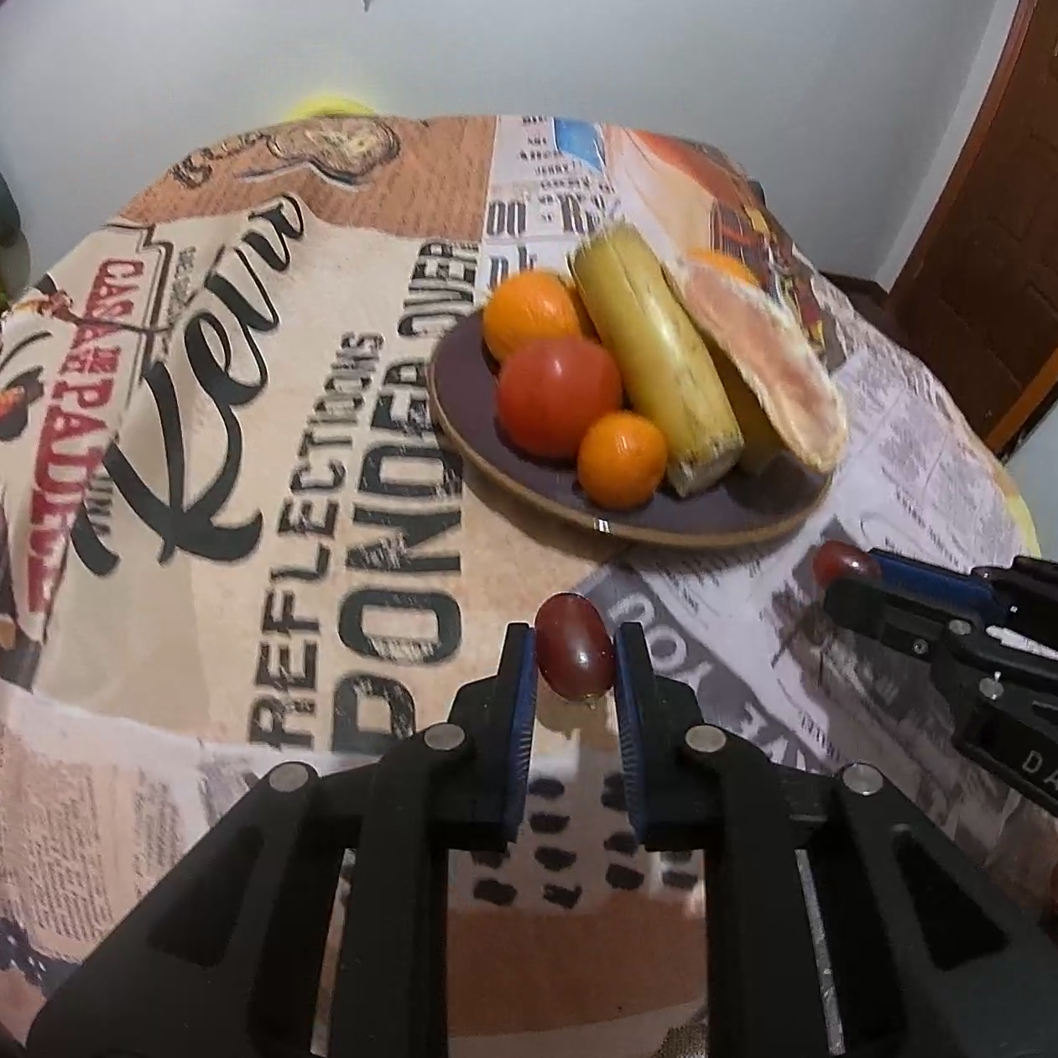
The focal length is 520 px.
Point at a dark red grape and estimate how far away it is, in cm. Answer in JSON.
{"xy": [575, 650], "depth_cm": 11.7}
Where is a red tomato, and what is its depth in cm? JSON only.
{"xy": [556, 385], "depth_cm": 18.3}
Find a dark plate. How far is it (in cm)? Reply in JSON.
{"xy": [742, 510], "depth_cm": 20.3}
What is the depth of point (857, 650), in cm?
18.8
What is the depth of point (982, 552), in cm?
24.0
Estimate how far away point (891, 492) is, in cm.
25.0
